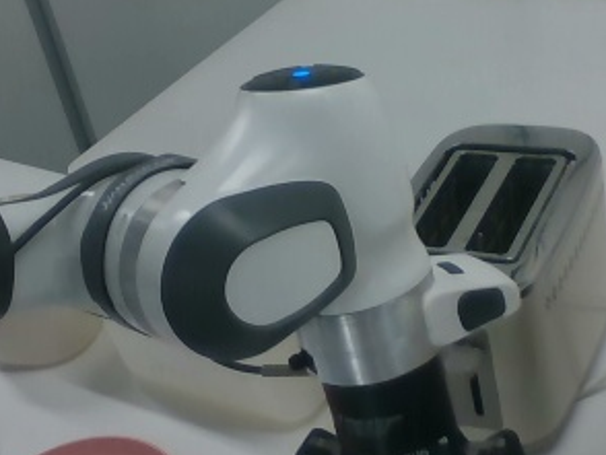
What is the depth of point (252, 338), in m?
0.635
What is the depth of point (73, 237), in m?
0.696
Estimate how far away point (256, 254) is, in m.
0.621
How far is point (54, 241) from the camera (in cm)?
69.9
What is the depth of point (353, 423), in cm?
73.5
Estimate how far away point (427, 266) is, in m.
0.720
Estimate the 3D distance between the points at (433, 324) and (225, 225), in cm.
15.6
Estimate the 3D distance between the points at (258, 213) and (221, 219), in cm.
1.9
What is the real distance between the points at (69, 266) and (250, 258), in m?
0.131
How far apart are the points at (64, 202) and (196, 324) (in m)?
0.126
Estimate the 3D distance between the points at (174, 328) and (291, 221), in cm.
8.0
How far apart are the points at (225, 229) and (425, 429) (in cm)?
19.7
